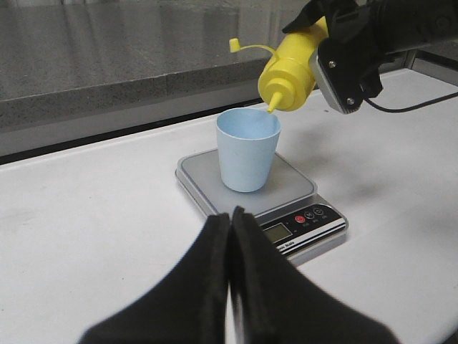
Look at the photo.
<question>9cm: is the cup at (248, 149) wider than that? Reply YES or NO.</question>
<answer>NO</answer>
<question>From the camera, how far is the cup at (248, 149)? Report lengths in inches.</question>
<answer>14.8in</answer>
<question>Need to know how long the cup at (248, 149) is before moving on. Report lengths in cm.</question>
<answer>10.3cm</answer>
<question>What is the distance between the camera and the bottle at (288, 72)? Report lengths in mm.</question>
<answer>379mm</answer>
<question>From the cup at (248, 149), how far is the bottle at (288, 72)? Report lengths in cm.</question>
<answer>9.4cm</answer>
